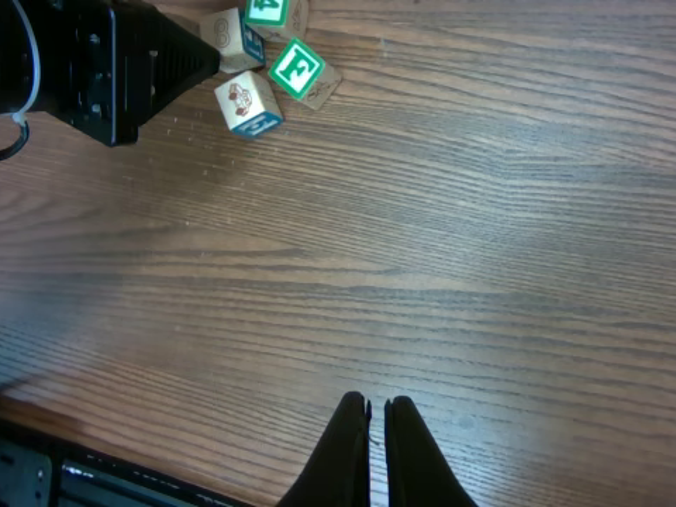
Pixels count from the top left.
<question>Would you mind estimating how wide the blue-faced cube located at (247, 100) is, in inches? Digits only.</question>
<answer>1.4</answer>
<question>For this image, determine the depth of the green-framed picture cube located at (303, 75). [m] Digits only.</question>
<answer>0.292</answer>
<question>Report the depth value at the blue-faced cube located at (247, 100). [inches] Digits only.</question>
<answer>11.9</answer>
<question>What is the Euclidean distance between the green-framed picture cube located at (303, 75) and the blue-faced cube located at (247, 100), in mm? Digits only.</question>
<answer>43</answer>
